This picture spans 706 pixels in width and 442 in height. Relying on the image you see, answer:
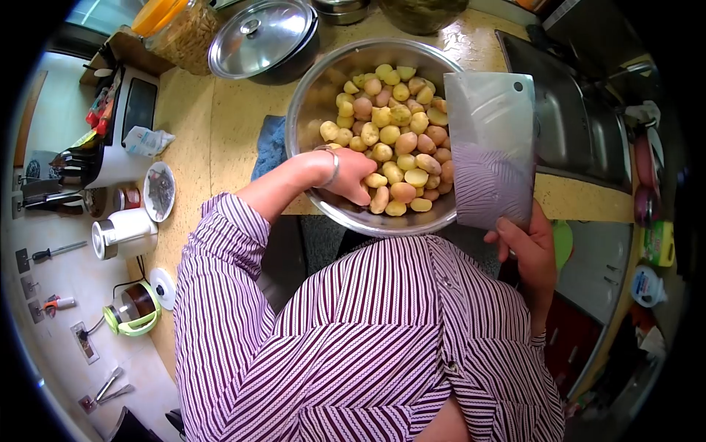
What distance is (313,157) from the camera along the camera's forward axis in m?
0.291

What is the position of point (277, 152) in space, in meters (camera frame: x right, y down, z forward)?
(-0.141, -0.141, 0.429)

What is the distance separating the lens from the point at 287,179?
27.9cm

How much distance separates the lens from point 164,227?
52.1 centimetres

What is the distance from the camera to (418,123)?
34.5 centimetres

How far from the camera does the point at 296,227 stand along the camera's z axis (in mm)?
1173

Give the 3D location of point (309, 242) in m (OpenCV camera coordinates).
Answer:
(-0.211, 0.112, 1.266)

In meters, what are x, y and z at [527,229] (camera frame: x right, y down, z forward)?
(0.215, 0.007, 0.208)

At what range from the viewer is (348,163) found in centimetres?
30.9

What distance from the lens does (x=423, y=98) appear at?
34.0 centimetres

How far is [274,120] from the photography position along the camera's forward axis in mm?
442

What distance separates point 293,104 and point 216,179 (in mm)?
292

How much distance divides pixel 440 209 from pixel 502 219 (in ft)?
0.499

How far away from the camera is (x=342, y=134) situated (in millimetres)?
401

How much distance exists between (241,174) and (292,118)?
218 mm

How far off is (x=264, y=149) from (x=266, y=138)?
2.4 cm
